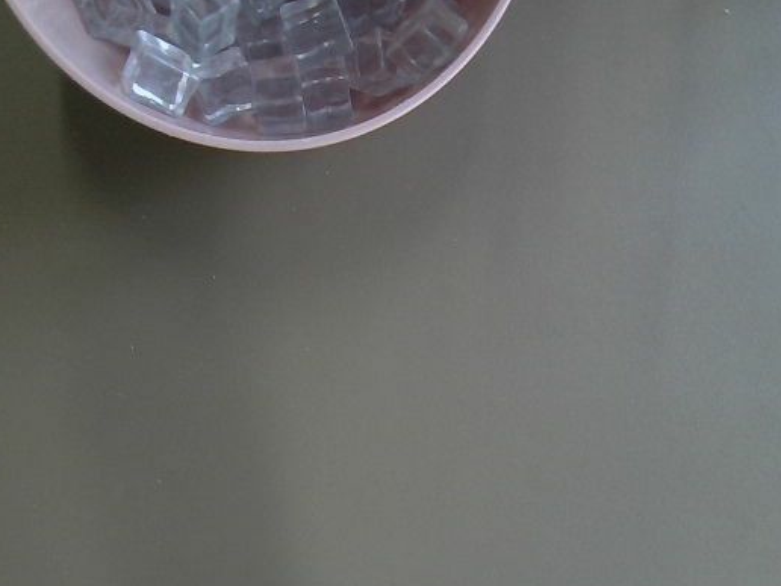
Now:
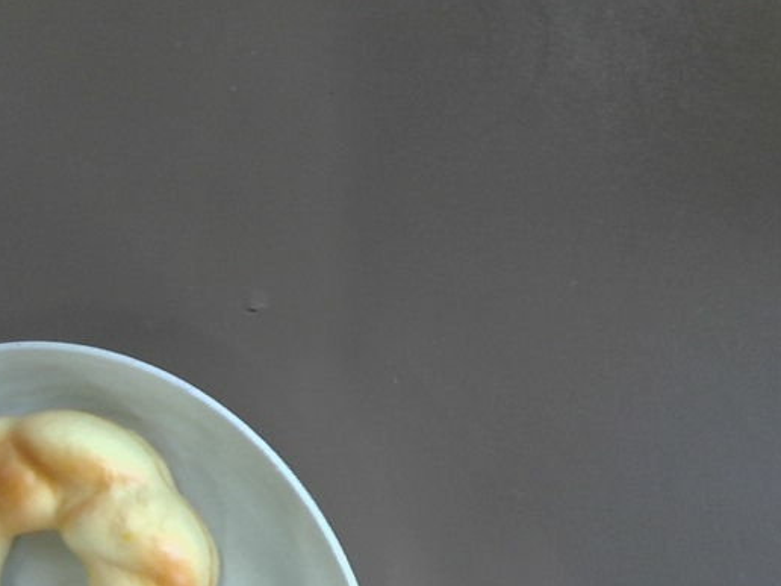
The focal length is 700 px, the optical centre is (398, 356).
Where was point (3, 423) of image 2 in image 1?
out of view
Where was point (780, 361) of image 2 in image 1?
out of view
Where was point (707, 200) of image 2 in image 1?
out of view
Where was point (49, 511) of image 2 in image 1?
out of view
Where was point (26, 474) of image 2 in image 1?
out of view
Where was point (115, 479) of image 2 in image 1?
out of view
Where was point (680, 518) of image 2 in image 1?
out of view
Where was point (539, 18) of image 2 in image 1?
out of view
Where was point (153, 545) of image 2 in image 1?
out of view
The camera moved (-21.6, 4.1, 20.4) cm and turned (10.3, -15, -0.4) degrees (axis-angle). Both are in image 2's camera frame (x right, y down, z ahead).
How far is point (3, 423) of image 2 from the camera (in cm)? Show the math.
Match in image 1: out of view, so can't triangulate
Depth by eye ~ 20.0 cm
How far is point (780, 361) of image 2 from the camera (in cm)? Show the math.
Match in image 1: out of view, so can't triangulate
Depth by eye ~ 18.0 cm
